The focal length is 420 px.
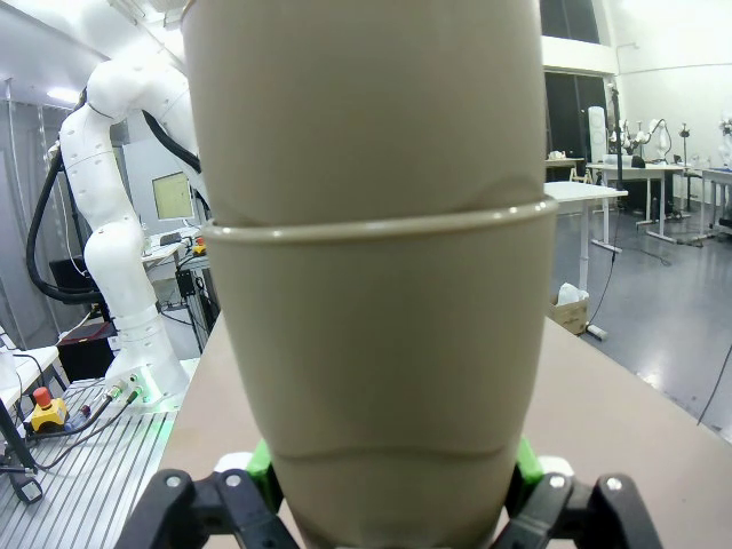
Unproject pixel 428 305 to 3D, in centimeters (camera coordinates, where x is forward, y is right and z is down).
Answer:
(6.4, 1.1, 0.3)

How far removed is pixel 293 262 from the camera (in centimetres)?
6.4

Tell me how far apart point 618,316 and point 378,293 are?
2.478m

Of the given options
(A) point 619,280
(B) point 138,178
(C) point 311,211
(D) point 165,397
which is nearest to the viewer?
(C) point 311,211

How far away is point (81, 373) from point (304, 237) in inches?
99.59

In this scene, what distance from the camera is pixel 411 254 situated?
6.0cm

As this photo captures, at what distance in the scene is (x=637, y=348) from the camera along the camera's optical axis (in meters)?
1.730

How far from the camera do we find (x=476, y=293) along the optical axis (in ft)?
0.210

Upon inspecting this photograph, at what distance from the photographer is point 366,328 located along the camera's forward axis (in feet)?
0.215

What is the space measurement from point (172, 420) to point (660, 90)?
18.905 feet

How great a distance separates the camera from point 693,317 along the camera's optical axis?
1.784 m

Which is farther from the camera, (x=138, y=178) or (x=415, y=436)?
(x=138, y=178)

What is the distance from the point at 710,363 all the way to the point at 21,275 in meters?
5.375

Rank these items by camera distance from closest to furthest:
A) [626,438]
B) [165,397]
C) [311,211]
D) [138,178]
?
[311,211] → [626,438] → [165,397] → [138,178]

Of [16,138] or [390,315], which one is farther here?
[16,138]

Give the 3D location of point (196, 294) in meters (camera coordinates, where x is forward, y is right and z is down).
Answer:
(2.341, -0.961, 0.048)

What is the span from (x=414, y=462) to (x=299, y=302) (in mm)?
40

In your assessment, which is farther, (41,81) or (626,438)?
(41,81)

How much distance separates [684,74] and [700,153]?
97.4 cm

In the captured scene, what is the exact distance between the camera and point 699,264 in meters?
2.309

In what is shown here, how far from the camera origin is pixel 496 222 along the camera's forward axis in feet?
0.199

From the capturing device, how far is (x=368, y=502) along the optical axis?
0.269 ft

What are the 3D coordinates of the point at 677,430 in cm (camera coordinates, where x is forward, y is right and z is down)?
(28.8, 29.5, 13.4)
